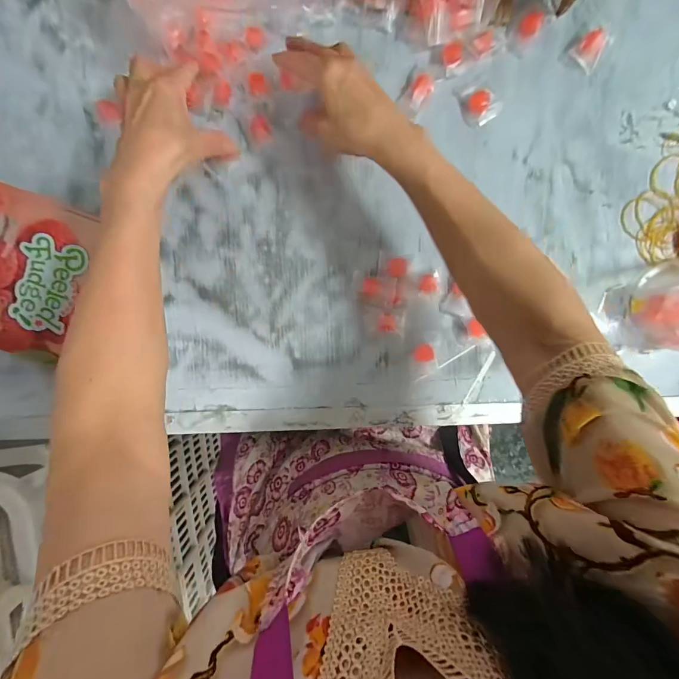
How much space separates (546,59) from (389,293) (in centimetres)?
31.5

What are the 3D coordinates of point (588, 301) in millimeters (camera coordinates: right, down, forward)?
(291, -44, 396)

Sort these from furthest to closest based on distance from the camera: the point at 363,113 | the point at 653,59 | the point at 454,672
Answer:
the point at 653,59 → the point at 363,113 → the point at 454,672

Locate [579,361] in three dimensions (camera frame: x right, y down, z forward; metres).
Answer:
(0.165, 0.015, 0.233)

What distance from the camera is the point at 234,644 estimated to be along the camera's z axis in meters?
0.198

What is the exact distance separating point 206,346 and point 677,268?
0.532 meters

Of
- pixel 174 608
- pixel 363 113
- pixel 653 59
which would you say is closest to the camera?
pixel 174 608

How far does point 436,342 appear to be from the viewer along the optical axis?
39.3 cm

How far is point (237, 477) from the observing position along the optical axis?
1.468 ft

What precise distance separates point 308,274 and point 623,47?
428 mm

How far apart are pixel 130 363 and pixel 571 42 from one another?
1.817 ft

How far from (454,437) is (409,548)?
8.99 inches

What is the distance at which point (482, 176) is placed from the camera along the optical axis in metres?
0.386

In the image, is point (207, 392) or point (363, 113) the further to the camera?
point (207, 392)

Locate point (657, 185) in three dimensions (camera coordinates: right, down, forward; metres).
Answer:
(0.360, -0.175, 0.383)

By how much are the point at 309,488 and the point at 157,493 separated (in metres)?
0.183

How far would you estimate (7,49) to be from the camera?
36.5cm

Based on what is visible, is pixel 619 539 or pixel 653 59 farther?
pixel 653 59

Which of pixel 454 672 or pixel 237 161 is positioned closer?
pixel 454 672

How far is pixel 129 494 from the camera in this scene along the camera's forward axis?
213 mm

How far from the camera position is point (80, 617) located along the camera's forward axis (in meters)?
0.156

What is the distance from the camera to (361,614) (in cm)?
21.7

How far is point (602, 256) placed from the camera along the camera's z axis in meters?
0.384
